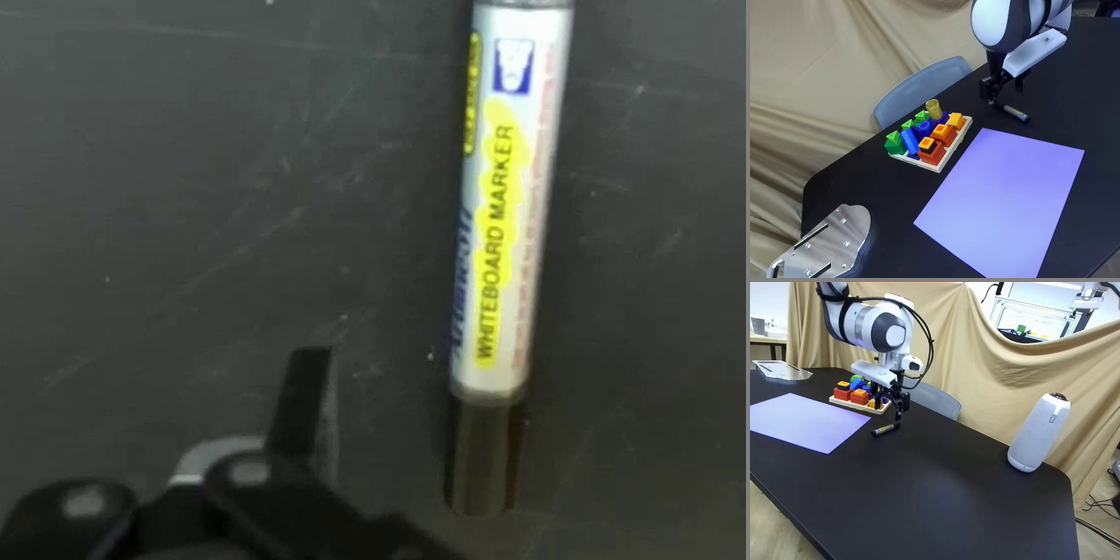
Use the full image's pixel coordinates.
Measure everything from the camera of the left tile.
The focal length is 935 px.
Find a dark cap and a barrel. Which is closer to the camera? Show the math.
Dark cap: at (486, 458), depth: about 22.3 cm
Barrel: at (516, 190), depth: about 18.6 cm
Comparison: 18.6 < 22.3
Closer to the camera: barrel
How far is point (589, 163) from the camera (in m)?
0.202
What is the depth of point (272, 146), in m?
0.199
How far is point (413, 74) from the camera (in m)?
0.193
